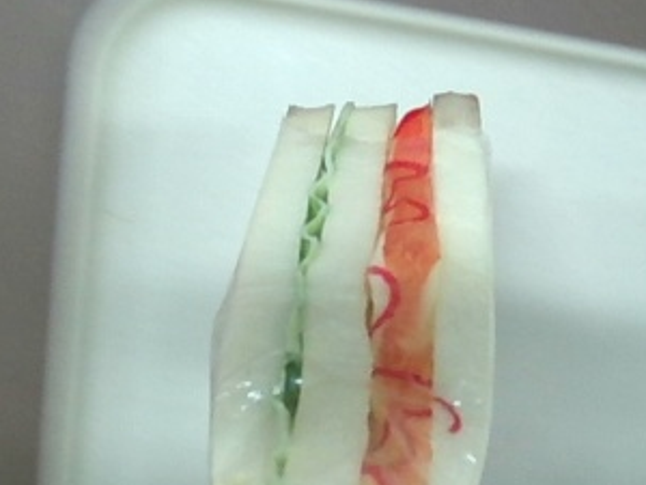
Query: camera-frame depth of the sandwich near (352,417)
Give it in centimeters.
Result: 13.7 cm
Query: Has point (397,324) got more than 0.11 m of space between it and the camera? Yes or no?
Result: Yes
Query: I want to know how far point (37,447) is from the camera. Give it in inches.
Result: 11.5 in
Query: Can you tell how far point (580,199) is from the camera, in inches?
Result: 10.8 in
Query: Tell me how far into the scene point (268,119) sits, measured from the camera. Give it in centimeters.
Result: 27.7 cm
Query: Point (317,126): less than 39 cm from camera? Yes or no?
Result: Yes
